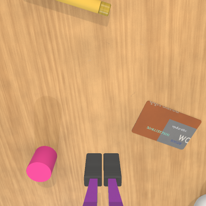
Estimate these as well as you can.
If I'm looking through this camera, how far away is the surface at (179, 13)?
23.4 centimeters
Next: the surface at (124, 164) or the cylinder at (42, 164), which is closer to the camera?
the cylinder at (42, 164)
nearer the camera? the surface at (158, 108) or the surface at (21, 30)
the surface at (21, 30)
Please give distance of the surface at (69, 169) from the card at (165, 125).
16.7 centimeters
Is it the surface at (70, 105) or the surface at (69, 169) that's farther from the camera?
the surface at (69, 169)
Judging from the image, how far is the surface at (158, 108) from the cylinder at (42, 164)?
17.7 centimeters
